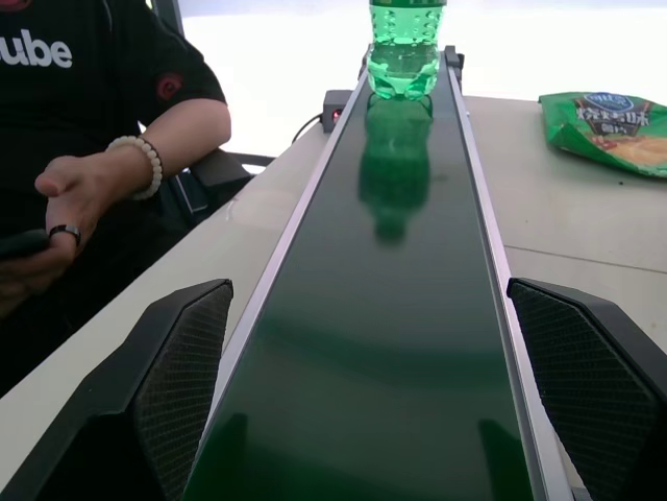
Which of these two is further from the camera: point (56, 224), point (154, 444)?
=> point (56, 224)
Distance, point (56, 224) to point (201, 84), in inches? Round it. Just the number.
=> 14
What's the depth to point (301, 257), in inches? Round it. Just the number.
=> 6
